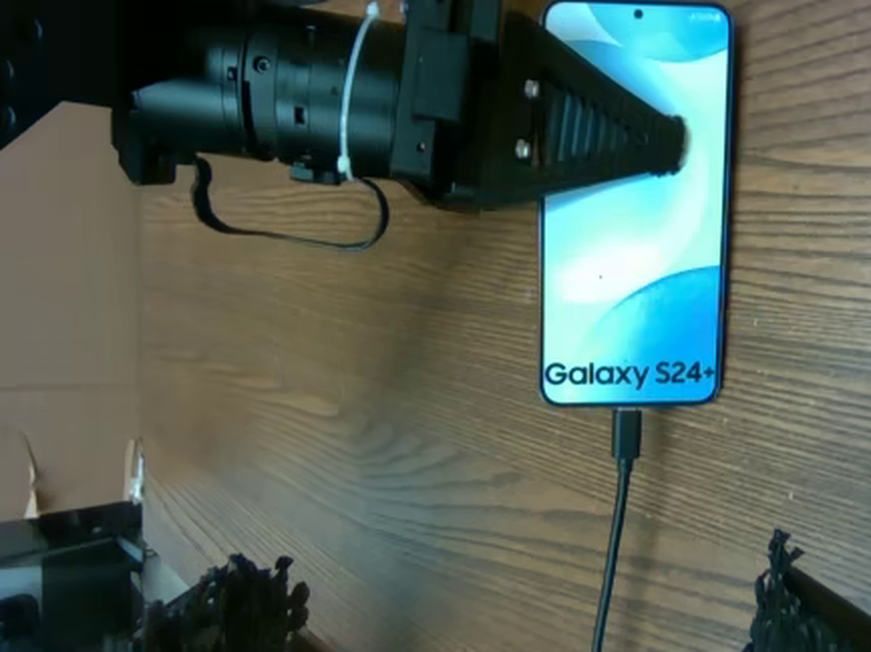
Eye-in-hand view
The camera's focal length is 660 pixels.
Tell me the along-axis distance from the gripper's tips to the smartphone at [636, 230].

19.9 centimeters

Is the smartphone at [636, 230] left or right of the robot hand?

right

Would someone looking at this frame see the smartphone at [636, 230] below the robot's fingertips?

no

